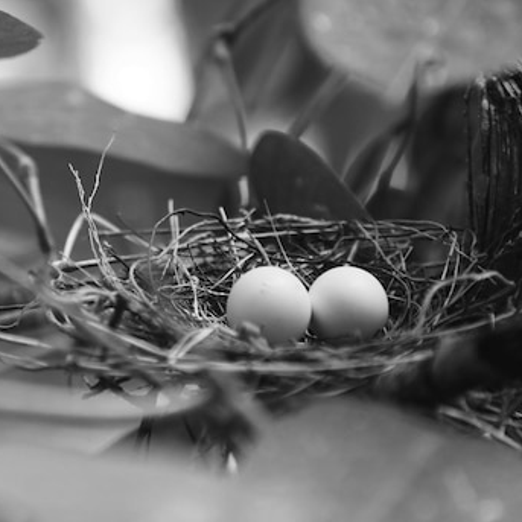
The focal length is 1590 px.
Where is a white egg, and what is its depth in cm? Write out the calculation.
Position in the image: (270, 303)
Edge pixels: (232, 288), (309, 318)
Size in pixels = sqrt((309 - 232)^2 + (318 - 288)^2) = 83 px
True size ≈ 2.1 cm
Depth = focal length * true size / size in pixels = 1590 * 2.1 / 83 = 40.2 cm
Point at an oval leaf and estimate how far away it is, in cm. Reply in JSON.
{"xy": [104, 131], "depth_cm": 48.7}
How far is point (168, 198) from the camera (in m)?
0.53
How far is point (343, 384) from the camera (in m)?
0.36
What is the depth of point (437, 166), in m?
0.55
